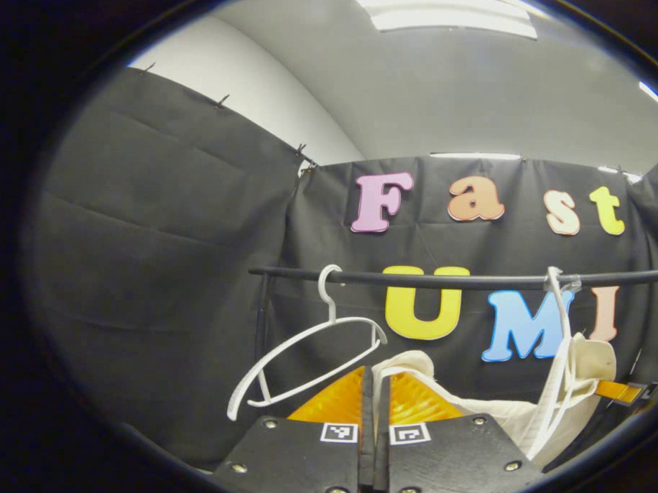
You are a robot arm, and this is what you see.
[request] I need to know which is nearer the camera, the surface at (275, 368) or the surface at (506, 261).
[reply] The surface at (506, 261) sits closer.
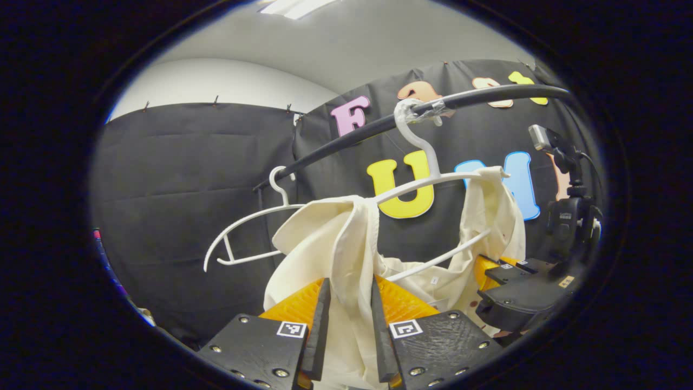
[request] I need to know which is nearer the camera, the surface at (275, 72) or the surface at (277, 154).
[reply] The surface at (277, 154) sits closer.
